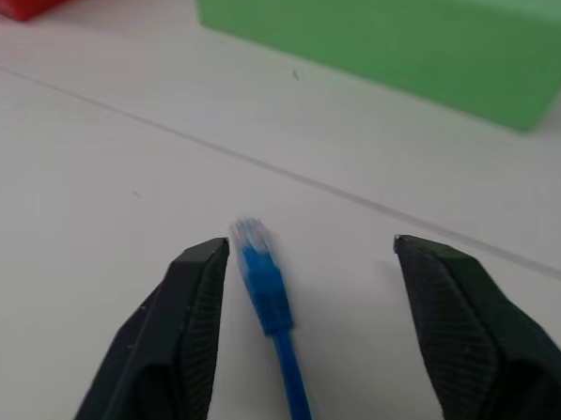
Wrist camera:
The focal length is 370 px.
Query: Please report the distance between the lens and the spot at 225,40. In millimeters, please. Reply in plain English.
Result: The picture puts the spot at 225,40 at a depth of 249 millimeters.
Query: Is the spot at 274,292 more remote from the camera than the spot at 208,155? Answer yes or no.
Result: No
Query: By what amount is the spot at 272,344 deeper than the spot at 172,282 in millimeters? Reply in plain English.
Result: The front-to-back separation from the spot at 172,282 back to the spot at 272,344 is 40 millimeters.
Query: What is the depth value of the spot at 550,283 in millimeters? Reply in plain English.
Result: The spot at 550,283 appears at a camera distance of 140 millimeters.
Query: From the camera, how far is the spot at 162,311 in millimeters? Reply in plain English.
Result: In camera coordinates, the spot at 162,311 has a depth of 66 millimeters.
